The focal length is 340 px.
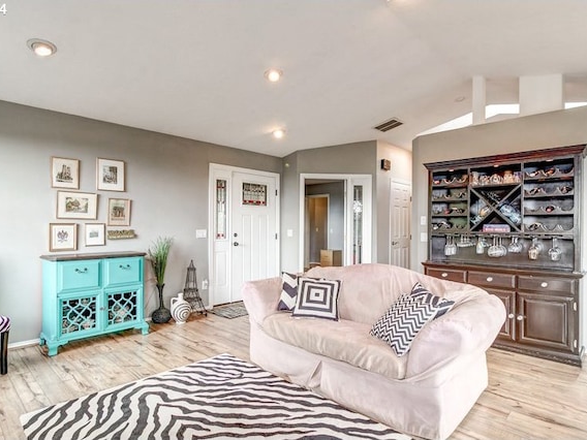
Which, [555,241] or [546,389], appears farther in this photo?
[555,241]

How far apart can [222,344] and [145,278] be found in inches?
59.1

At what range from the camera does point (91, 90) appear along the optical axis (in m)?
3.27

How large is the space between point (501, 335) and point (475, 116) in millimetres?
2458

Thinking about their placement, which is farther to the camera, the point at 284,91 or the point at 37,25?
the point at 284,91

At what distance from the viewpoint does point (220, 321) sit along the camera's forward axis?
14.6ft

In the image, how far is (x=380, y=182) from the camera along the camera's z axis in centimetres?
557

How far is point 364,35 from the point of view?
2881 millimetres

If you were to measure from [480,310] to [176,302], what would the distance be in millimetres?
3463

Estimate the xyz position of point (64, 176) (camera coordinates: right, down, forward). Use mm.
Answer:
(-2501, -479, 3725)

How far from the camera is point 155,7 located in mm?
2277

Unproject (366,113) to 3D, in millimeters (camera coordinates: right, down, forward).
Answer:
(945, -1391, 4500)

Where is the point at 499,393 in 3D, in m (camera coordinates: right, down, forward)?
(1.54, 1.30, 2.60)

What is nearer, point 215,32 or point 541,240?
point 215,32

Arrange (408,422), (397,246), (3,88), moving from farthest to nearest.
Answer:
(397,246)
(3,88)
(408,422)

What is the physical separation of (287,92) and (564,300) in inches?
132

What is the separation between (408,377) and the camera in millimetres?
2048

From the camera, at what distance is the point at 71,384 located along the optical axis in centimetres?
268

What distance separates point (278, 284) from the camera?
10.7ft

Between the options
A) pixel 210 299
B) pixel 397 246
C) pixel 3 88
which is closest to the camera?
pixel 3 88

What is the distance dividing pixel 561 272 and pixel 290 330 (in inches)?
104

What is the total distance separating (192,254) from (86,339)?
5.39 ft

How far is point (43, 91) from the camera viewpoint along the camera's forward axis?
321cm
